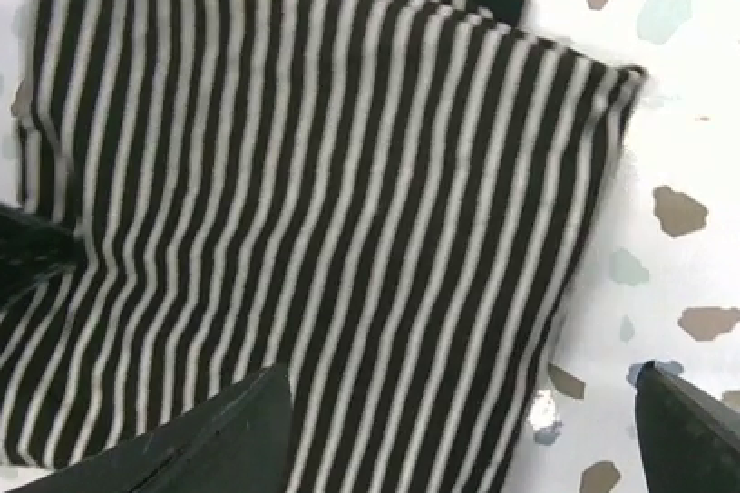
Q: The striped cloth near (334, 174) sideways from the fingers: how far? Roughly is fine.
A: My estimate is 4 cm to the left.
Q: Guess how far the striped cloth near (334, 174) is from the lens. Roughly is fine.
A: Estimated at 25 cm.
